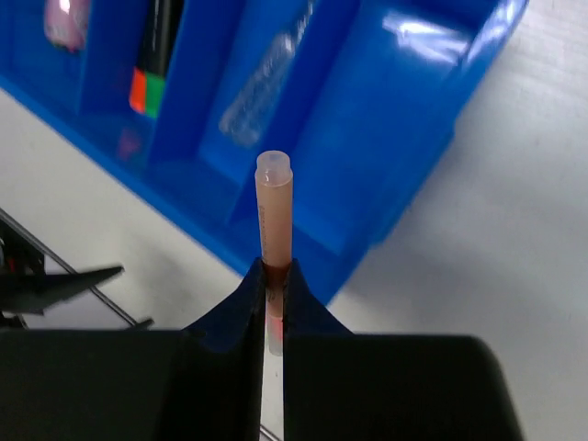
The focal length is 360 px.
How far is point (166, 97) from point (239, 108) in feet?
0.192

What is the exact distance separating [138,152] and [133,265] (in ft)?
0.579

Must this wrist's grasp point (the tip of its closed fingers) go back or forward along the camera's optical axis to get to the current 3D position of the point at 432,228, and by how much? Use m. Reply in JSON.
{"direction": "forward", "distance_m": 0.103}

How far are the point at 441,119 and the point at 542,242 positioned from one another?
0.420 ft

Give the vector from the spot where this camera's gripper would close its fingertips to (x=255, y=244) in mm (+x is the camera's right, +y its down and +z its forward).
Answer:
(-21, -3, 108)

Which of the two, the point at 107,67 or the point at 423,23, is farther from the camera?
the point at 107,67

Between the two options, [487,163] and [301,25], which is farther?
[301,25]

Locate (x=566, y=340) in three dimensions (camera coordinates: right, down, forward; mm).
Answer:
(179, 75, 234)

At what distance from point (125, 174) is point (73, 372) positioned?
25.7cm

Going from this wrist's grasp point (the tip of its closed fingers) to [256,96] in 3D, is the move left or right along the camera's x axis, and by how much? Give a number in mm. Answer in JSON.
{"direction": "left", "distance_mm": 22}

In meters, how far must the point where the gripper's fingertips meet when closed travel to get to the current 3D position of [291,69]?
0.118

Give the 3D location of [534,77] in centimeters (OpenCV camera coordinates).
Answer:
(13.7, -8.4, 20.2)

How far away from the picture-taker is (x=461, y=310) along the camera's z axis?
0.852 ft

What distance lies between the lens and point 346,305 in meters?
0.302

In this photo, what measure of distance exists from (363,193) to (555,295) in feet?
0.461

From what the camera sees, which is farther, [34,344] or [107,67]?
[107,67]

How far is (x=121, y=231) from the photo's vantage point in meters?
0.410

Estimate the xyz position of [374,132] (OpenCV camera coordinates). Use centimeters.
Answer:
(5.5, -6.4, 24.8)

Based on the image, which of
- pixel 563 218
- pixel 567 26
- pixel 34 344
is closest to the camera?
pixel 34 344

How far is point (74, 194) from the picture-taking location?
43.1cm

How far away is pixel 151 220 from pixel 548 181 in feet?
1.144

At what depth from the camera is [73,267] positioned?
18.92 inches

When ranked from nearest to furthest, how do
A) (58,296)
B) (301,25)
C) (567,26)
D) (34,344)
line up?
1. (34,344)
2. (567,26)
3. (301,25)
4. (58,296)

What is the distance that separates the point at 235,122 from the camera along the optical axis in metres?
0.292

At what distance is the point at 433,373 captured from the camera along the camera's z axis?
0.032 meters

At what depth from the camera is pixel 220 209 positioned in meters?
0.275

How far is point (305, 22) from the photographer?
0.247 meters
